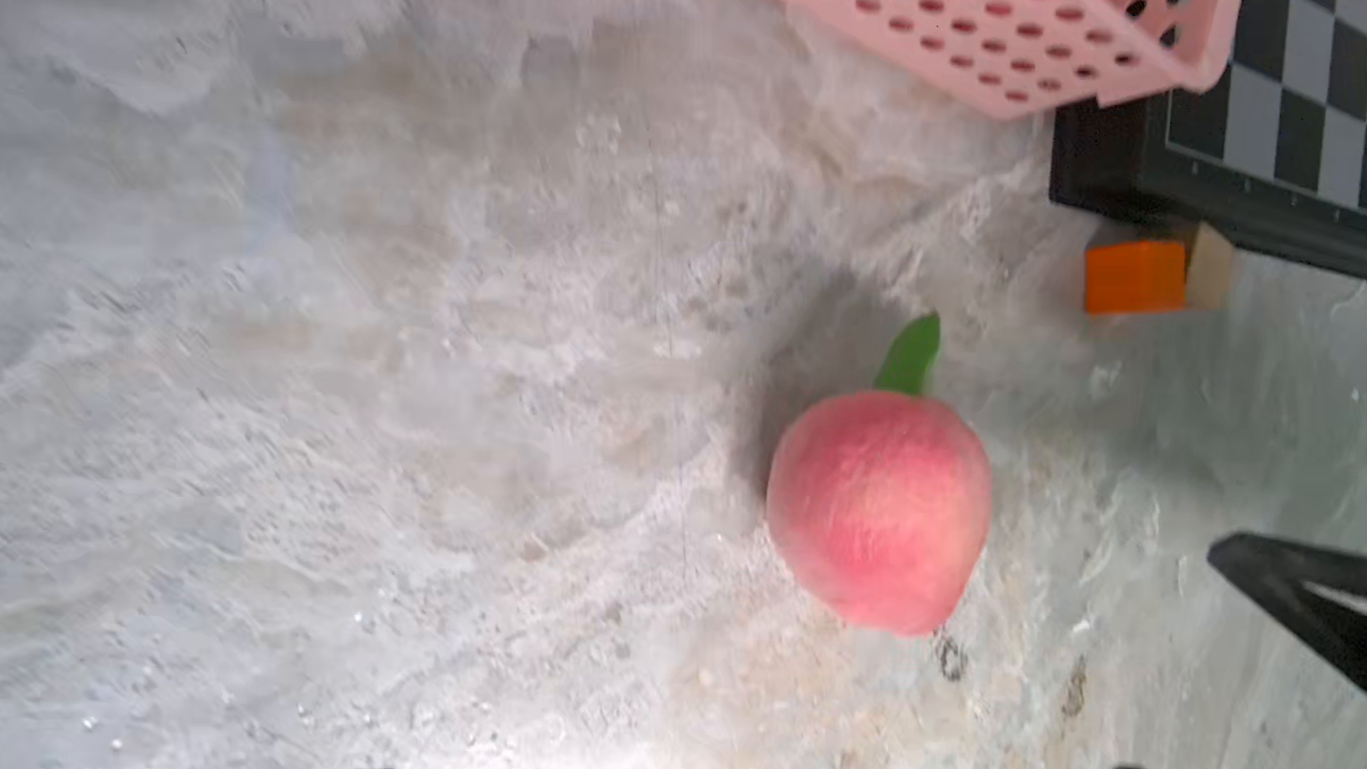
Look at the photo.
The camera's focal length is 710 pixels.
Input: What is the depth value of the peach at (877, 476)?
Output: About 22.3 centimetres.
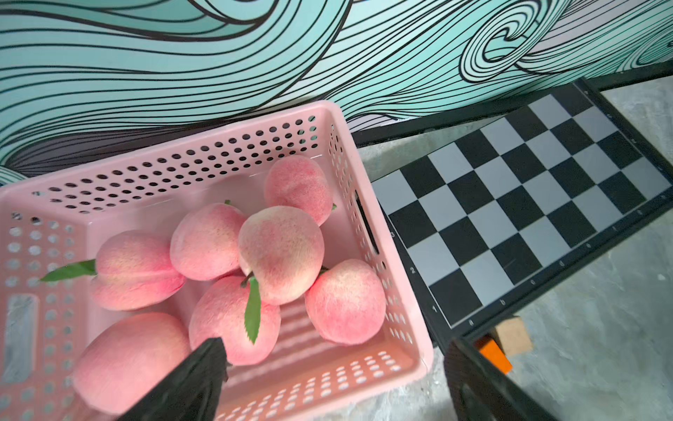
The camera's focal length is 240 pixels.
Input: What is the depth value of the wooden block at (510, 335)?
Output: About 23.8 centimetres.
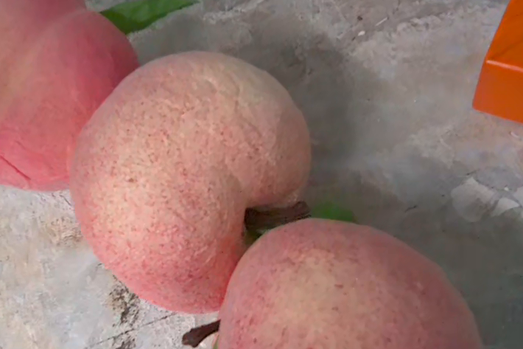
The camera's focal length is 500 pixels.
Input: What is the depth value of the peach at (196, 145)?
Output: About 13.6 centimetres.
